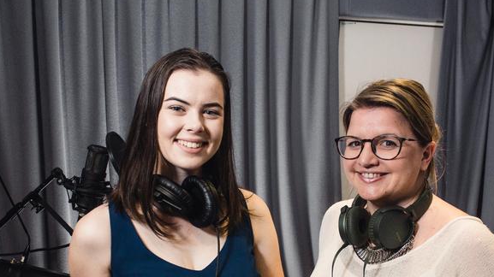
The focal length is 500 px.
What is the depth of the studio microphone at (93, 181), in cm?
162.1
